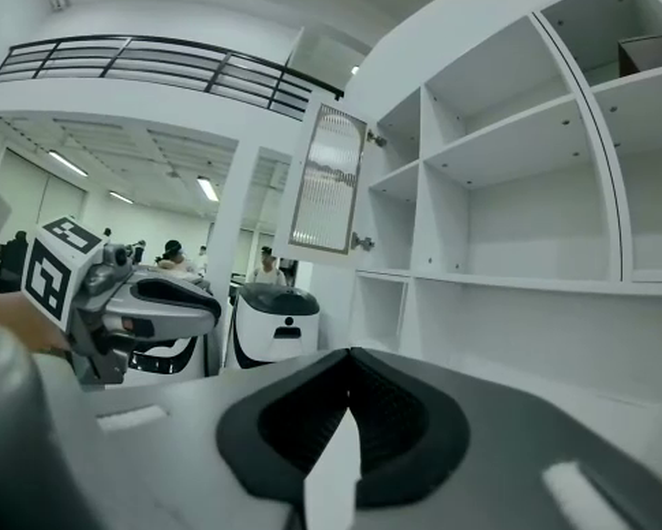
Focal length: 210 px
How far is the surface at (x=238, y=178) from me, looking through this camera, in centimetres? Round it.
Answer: The camera is 195 cm from the surface at (x=238, y=178).
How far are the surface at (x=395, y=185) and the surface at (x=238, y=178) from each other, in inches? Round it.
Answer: The distance is about 72 in.
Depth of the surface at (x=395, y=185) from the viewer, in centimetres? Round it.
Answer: Roughly 70 cm.
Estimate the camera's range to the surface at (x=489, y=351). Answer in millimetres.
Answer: The camera is 490 mm from the surface at (x=489, y=351).
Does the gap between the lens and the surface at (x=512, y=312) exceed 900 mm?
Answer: no
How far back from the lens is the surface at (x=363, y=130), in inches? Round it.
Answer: 30 in from the camera.
